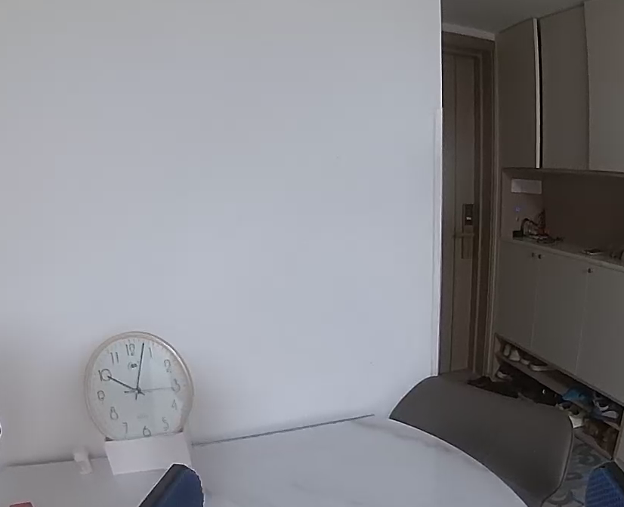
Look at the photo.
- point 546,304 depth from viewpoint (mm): 2312
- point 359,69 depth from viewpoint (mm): 995
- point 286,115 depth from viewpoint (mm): 974
